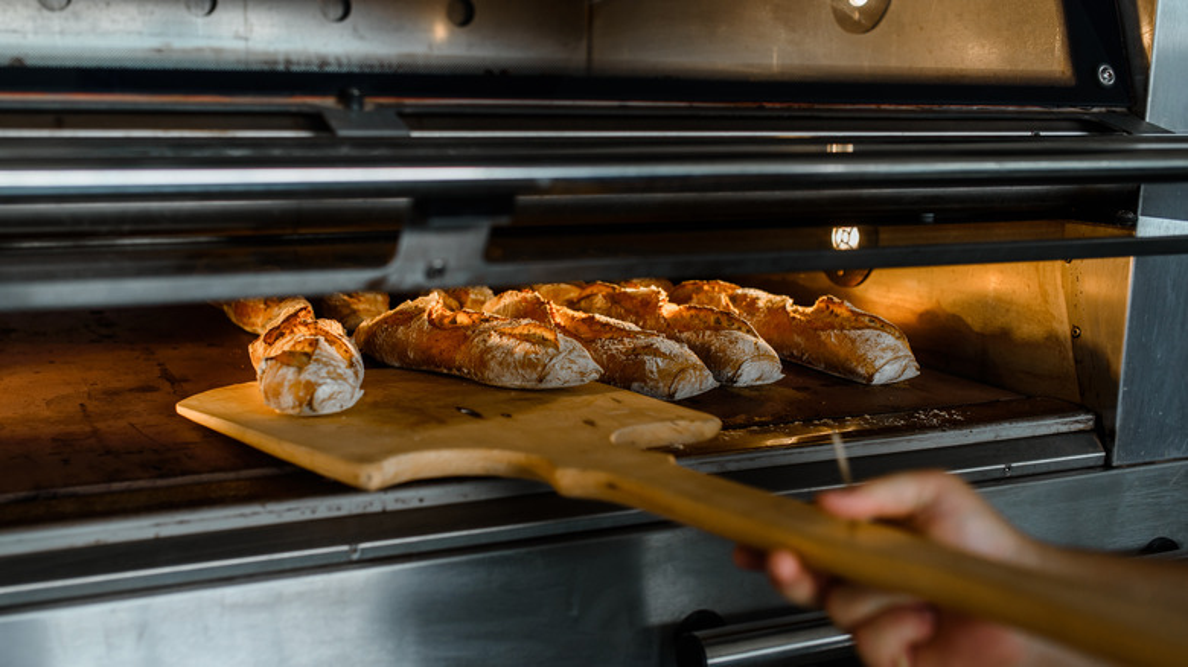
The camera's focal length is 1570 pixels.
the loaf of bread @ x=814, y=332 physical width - 7 cm
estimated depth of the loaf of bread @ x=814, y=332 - 156 cm
